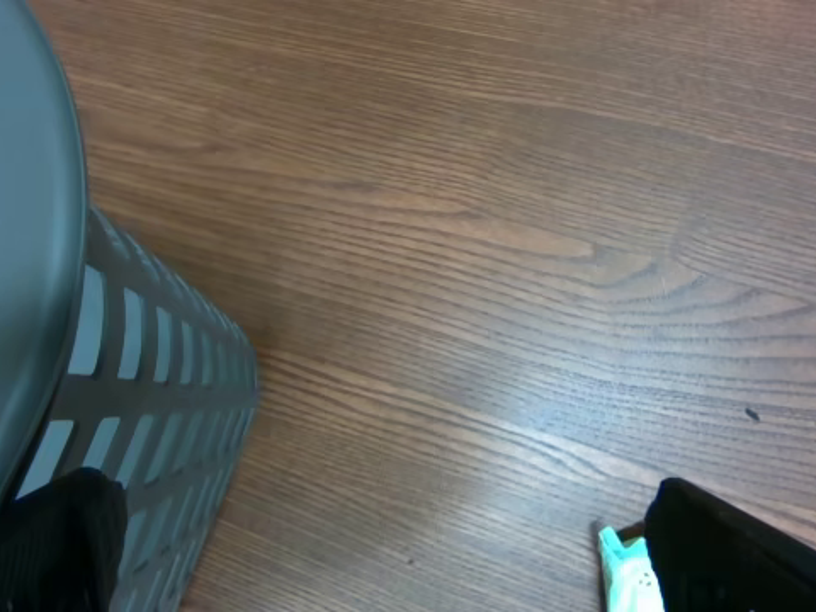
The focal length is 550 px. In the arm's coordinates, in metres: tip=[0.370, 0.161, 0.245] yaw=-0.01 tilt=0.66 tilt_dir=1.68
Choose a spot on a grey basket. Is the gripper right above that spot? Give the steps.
Grey basket: at (33, 347)
Spot straight below the gripper: (414, 442)
Gap right in the image ≈ -0.047 m
Gap up in the image ≈ 0.024 m
Image right, in the arm's axes = (cos(yaw), sin(yaw)) = (cos(-0.01), sin(-0.01)) = (1.000, -0.010)
Image up, in the arm's axes = (-sin(yaw), cos(yaw)) = (0.010, 1.000)
Move = gap right * image right + gap up * image up = -0.047 * (1.000, -0.010) + 0.024 * (0.010, 1.000) = (-0.047, 0.024) m
Goal = tip + move = (0.370, 0.161) + (-0.047, 0.024) = (0.323, 0.185) m
Length of the move = sqrt((-0.047)^2 + 0.024^2) = 0.053 m
Lined up (within 0.02 m)? 0.053 >= 0.02, so no
